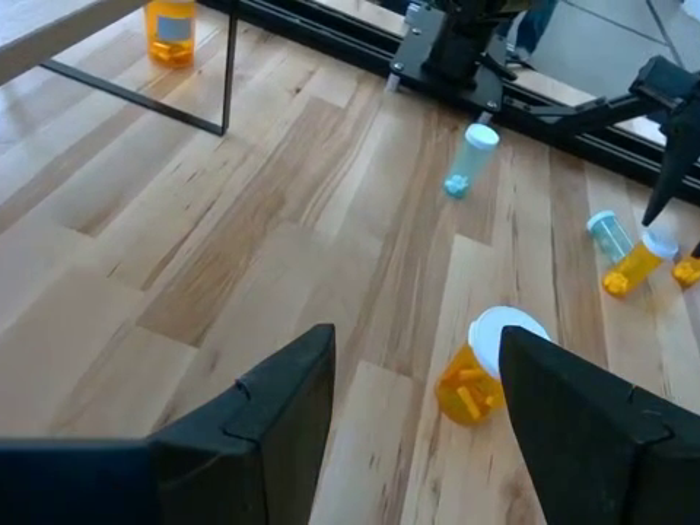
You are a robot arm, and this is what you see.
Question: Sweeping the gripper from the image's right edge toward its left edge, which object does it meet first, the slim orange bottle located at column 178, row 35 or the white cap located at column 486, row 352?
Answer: the white cap

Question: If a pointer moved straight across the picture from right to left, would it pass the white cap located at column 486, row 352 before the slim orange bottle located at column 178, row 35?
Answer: yes

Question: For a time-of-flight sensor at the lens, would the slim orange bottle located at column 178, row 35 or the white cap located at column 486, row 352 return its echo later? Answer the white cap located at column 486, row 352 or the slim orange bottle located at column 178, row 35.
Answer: the slim orange bottle

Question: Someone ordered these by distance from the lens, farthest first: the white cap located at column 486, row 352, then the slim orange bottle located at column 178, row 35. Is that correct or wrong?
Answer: wrong

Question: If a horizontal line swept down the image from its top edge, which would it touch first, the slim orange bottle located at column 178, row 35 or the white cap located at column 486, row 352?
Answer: the slim orange bottle

